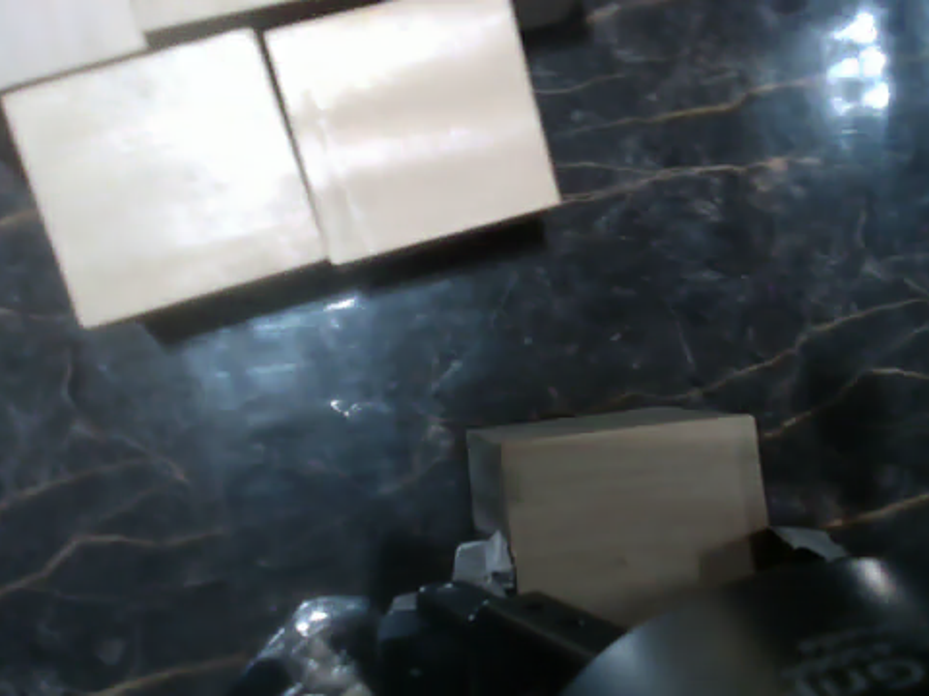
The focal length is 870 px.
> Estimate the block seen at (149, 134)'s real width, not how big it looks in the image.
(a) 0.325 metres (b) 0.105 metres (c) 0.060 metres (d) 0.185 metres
c
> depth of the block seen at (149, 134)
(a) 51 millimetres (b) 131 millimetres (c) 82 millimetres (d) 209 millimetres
d
